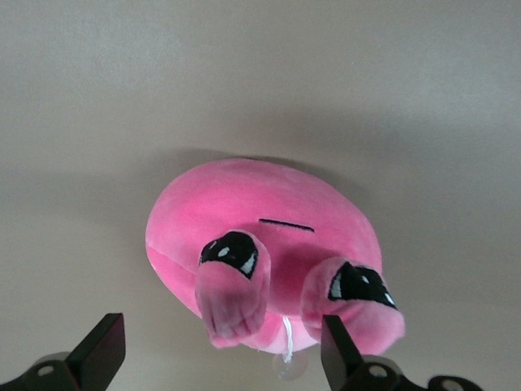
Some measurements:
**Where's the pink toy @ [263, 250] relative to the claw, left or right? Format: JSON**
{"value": "right"}

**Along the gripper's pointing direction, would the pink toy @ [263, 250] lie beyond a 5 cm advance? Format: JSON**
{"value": false}

